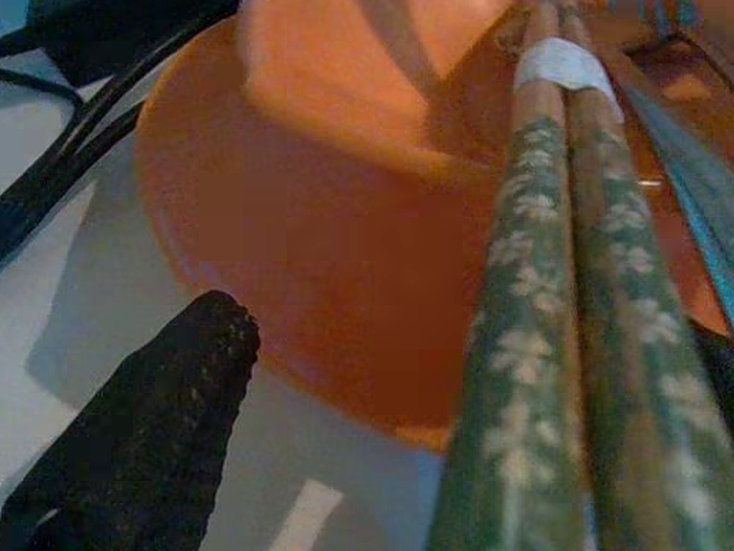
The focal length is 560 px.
Tell me the distance from the viewpoint to the surface at 390,440. Roughly is fine.
Answer:
5 inches.
distance camera the surface at 180,70
a: 14 inches b: 7 inches c: 29 inches
Answer:
b
I'm checking: the surface at 54,466 further than 1.2 inches from the camera?
a: No b: Yes
Answer:
b
Find the depth of the surface at 349,513.
a: 2 inches b: 5 inches
Answer:
b
Of the surface at 373,19 and the surface at 276,515, which is a longer way from the camera?
a: the surface at 373,19 b: the surface at 276,515
Answer:
a
What's the distance from my viewpoint to the surface at 295,528?
a: 17 inches b: 7 inches c: 5 inches d: 11 inches
Answer:
c
What's the length of the vector from the surface at 390,440 to the surface at 373,19?
a: 7 inches b: 11 inches c: 4 inches
Answer:
c
